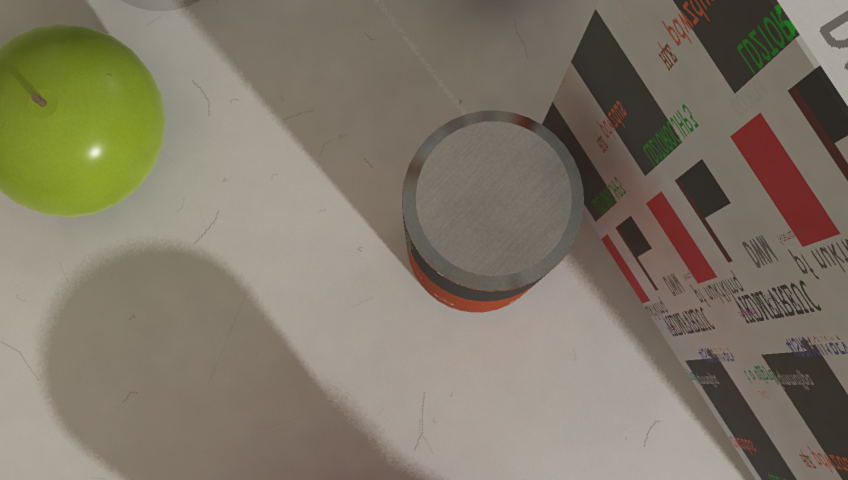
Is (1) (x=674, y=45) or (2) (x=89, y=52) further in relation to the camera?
(2) (x=89, y=52)

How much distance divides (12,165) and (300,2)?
132 mm

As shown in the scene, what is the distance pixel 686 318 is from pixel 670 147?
12.1cm

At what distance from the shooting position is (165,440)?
0.520m

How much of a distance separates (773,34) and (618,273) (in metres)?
0.284

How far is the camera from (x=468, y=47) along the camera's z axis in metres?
0.536

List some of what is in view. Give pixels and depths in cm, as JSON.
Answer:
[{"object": "can", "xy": [489, 209], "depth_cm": 39.4}]

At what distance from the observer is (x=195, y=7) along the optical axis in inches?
21.15

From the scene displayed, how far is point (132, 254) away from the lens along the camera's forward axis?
52.7cm

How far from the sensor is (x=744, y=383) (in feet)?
1.439

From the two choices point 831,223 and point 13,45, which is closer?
point 831,223

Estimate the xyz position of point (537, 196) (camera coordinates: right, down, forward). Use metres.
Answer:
(0.033, -0.013, 0.394)

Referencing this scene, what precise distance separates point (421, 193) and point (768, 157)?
12.8 cm

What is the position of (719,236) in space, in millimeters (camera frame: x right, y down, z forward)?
(78, -1, 363)

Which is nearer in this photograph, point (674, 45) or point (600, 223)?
point (674, 45)

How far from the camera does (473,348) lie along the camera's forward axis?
52.4 cm

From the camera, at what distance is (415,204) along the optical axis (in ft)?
1.294

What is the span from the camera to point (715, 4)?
0.266 m
